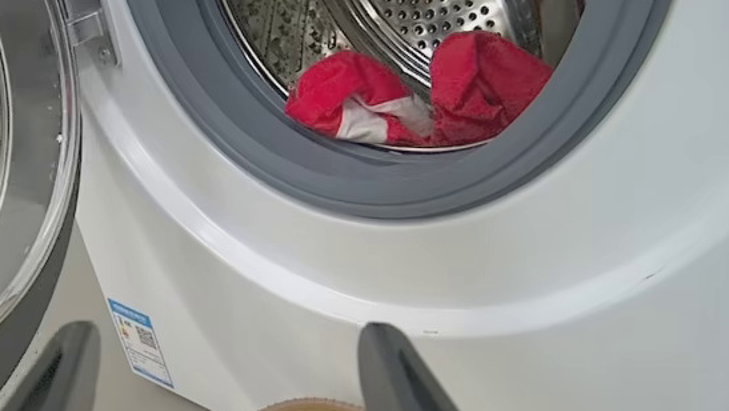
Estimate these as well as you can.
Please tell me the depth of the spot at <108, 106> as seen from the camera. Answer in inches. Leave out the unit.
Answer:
20.8
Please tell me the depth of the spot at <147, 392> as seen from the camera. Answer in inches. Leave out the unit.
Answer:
29.0
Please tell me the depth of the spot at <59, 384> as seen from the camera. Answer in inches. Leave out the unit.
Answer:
3.2
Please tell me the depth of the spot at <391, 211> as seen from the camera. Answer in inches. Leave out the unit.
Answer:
17.5
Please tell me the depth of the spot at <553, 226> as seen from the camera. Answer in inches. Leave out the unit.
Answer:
15.7
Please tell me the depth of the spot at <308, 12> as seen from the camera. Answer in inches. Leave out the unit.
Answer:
30.4
